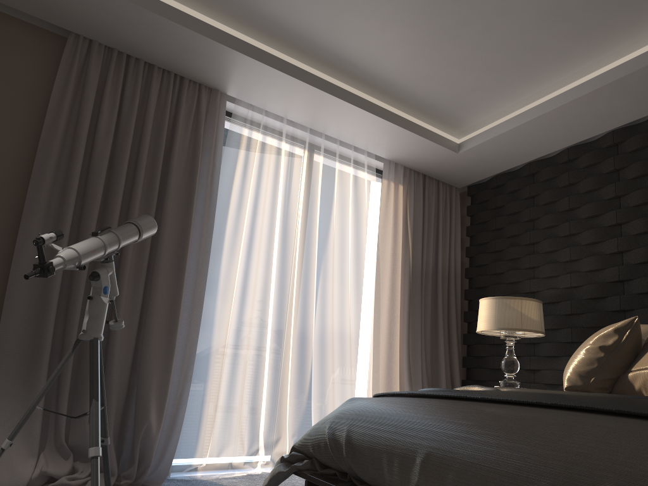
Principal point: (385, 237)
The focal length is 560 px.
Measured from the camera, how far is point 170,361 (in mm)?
3210

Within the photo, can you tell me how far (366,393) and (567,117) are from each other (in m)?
2.55

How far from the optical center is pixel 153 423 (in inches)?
120

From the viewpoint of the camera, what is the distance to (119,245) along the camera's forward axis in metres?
2.65

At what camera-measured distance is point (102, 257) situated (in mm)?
2574

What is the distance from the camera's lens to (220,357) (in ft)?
11.7

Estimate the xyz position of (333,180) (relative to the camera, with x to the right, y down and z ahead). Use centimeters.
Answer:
(-41, -46, 441)

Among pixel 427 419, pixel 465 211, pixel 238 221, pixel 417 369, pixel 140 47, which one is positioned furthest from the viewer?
pixel 465 211

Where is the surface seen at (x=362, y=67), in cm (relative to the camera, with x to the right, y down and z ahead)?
(-15, -115, 376)

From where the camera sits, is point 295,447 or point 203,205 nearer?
point 295,447

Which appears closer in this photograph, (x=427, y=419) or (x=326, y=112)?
(x=427, y=419)

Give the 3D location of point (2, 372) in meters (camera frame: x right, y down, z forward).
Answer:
(-1.90, 0.67, 2.76)

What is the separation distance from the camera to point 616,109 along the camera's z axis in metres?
3.72

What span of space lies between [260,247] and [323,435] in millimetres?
1915

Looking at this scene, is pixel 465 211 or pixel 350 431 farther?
pixel 465 211

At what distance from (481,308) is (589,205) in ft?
3.66

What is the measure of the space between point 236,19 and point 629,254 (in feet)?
9.61

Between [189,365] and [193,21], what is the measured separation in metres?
2.02

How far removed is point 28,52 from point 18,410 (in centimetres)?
197

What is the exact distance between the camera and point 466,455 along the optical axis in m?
1.56

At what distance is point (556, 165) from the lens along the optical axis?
14.5 feet

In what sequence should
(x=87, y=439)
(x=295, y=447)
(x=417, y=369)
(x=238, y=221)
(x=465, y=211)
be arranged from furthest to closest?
(x=465, y=211) → (x=417, y=369) → (x=238, y=221) → (x=87, y=439) → (x=295, y=447)

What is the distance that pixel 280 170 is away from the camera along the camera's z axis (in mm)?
4067
